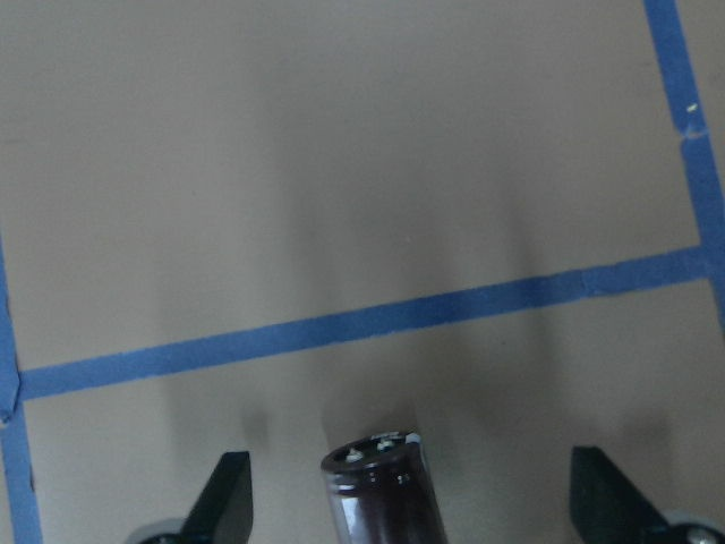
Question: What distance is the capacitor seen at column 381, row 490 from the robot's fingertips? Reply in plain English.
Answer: Straight-line range from the fingertips to the capacitor seen at column 381, row 490: 2.2 centimetres.

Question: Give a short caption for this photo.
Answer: Gripper approaching a dark cylinder

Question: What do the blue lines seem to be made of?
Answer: They seem to be made of adhesive tape.

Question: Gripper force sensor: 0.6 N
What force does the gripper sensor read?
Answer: 0.6 N

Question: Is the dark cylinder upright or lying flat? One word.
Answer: Upright

